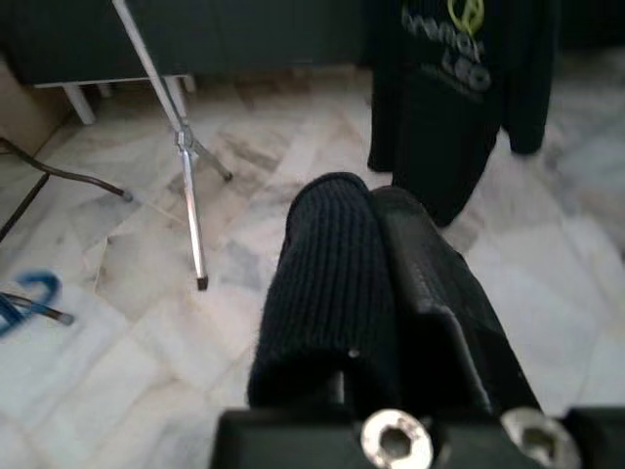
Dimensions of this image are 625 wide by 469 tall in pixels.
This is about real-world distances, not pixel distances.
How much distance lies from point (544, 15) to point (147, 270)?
3.339 feet

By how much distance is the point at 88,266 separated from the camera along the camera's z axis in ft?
3.57

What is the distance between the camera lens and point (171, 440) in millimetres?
779

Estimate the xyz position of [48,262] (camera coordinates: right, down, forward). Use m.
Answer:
(-0.738, 0.097, 1.108)

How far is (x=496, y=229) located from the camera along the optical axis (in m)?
1.10

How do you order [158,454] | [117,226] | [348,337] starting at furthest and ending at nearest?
[117,226] > [158,454] > [348,337]

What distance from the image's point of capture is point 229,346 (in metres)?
0.90

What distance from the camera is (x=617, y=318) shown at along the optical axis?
0.89 metres

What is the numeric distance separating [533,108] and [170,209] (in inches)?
39.76

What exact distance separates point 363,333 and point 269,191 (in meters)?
1.22

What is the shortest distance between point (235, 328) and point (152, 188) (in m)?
0.65

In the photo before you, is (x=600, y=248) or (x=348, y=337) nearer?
(x=348, y=337)

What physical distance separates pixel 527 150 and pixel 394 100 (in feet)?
1.14

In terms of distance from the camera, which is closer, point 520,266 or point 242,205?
point 520,266

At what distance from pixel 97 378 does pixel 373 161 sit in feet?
2.88

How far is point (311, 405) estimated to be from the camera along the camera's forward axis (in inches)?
2.79

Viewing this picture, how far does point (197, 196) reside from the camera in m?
1.28

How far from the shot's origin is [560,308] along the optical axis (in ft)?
2.99

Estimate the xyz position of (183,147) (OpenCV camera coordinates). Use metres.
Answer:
(-0.306, -0.193, 0.946)

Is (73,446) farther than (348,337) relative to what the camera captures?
Yes

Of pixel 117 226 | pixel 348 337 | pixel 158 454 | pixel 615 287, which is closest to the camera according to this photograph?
pixel 348 337

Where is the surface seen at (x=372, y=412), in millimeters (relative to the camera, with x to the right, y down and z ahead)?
(11, 33, 70)

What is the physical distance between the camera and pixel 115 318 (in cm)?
96.9
